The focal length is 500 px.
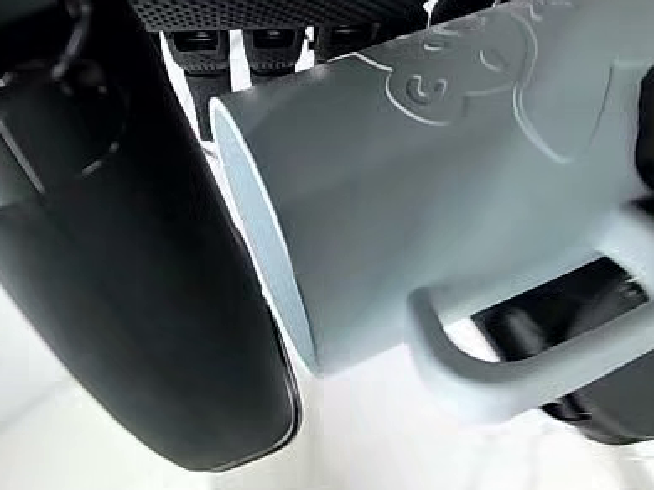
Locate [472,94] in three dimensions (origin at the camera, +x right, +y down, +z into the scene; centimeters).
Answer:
(3.1, -3.3, 11.3)

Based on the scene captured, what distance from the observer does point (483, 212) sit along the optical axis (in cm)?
11.7

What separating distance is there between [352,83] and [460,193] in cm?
3.3

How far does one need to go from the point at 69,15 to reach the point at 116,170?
18 millimetres

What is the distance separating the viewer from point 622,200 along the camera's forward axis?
0.129 m

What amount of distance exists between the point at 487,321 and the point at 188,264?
0.145m

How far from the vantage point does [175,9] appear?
7.2 centimetres

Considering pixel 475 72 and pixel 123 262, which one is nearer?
pixel 123 262

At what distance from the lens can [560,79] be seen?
12.0 centimetres

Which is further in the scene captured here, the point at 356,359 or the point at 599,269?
the point at 599,269

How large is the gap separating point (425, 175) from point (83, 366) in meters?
0.076

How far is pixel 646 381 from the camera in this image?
0.195 m

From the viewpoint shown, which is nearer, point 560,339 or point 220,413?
point 220,413

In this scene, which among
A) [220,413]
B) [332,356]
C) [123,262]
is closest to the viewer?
[123,262]

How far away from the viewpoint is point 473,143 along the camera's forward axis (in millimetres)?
112

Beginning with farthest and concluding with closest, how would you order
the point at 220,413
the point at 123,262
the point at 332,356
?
the point at 332,356
the point at 220,413
the point at 123,262

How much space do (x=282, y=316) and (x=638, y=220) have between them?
0.274ft

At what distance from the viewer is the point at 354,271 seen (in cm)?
10.8

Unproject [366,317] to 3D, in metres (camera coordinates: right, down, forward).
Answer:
(0.008, 0.015, 0.112)

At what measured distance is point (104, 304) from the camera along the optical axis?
6.5cm

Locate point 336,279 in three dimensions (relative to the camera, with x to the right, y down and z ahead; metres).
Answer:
(0.002, 0.007, 0.107)

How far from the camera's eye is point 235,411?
0.087m

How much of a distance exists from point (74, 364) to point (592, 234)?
116mm
